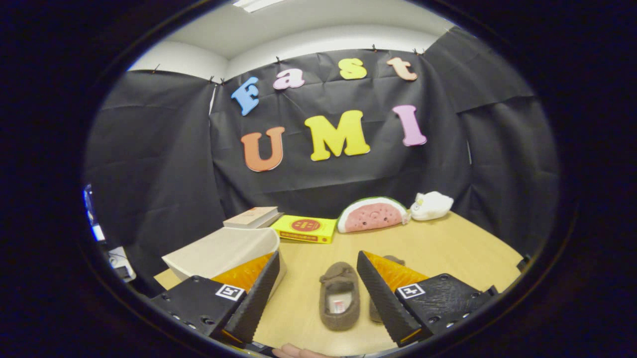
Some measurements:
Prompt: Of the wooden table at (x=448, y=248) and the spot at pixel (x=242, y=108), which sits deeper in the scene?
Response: The spot at pixel (x=242, y=108).

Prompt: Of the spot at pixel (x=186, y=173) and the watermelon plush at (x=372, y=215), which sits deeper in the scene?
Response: The spot at pixel (x=186, y=173).

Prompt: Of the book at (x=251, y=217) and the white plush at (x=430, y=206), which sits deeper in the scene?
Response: The book.

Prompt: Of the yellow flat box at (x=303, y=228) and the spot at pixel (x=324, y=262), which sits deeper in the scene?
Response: The yellow flat box at (x=303, y=228).

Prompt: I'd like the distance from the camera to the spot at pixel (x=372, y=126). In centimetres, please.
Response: 87.5 cm.

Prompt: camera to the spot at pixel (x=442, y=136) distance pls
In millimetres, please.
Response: 779 mm.

